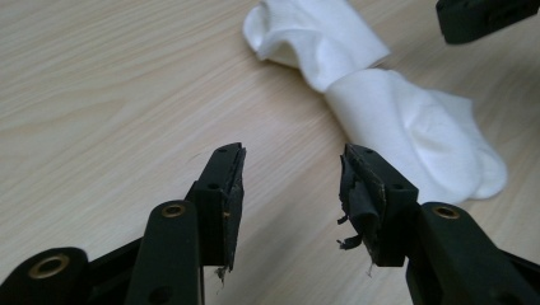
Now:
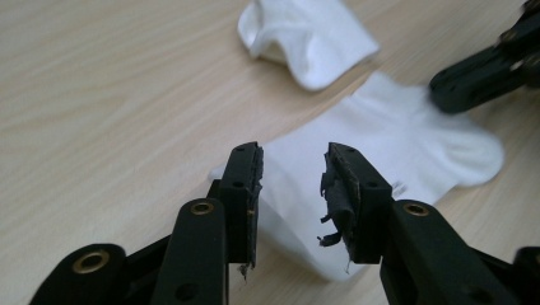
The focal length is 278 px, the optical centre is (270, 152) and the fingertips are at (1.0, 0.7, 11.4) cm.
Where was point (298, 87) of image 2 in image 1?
[310, 90]
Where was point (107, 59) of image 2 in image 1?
[105, 60]
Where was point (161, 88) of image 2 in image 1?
[162, 92]
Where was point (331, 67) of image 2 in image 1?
[343, 70]
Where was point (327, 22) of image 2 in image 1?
[336, 25]
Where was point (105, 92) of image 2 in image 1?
[102, 95]
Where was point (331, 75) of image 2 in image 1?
[344, 78]
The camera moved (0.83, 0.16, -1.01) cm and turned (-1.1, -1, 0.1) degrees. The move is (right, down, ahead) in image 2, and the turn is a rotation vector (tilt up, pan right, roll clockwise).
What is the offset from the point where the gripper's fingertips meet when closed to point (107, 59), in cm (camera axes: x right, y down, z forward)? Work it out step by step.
Same point in image 1: (105, 60)
Lens distortion: small
Corrected for the turn = (105, 60) rotated by (1.1, 1, -0.1) degrees = (110, 55)
Parallax in y = 55 - 59 = -4 px, too small to triangulate
Depth: about 19.2 cm
Right of the camera: about -11.4 cm
Down from the camera: about -6.6 cm
Offset = (right, down, depth) - fingertips = (-11.4, -6.6, 19.2) - (1.0, 0.7, 11.4) = (-12.4, -7.3, 7.8) cm
Between the fingers? no
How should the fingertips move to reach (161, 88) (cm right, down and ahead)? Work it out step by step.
Same point in image 1: (162, 92)
Lens distortion: small
Corrected for the turn = (162, 92) rotated by (1.1, 1, -0.1) degrees = (167, 87)
Parallax in x = 167 - 161 = 6 px, too small to triangulate
Depth: about 18.2 cm
Right of the camera = (x - centre x) * depth / focal length = (161 - 270) * 18.2 / 278 = -7.1 cm
Down from the camera = (y - centre y) * depth / focal length = (88 - 152) * 18.2 / 278 = -4.2 cm
Offset = (right, down, depth) - fingertips = (-7.1, -4.2, 18.2) - (1.0, 0.7, 11.4) = (-8.1, -4.9, 6.8) cm
Between the fingers? no
